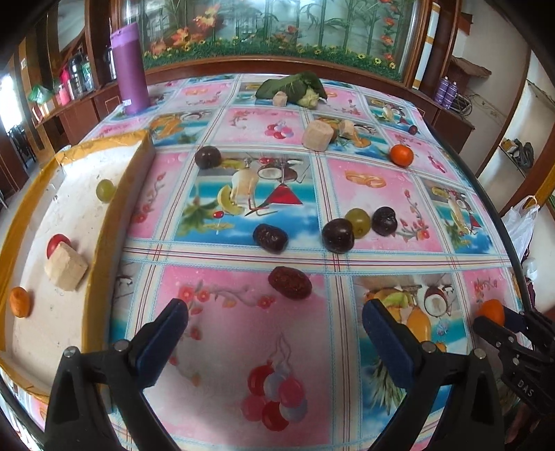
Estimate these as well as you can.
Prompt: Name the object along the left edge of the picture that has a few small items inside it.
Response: A white tray with a tan rim

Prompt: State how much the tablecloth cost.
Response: Can't tell from the photo

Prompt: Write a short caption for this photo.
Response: Small food-like items are scattered across a colorful tropical-print tablecloth in front of a black gripper.

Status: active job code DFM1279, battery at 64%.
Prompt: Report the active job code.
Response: DFM1279

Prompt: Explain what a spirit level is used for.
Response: A spirit level is used to check whether a surface is perfectly horizontal or vertical.

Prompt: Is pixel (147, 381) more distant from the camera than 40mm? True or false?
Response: True.

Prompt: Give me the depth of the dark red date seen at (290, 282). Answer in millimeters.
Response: 134mm.

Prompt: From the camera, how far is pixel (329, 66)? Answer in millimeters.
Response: 854mm.

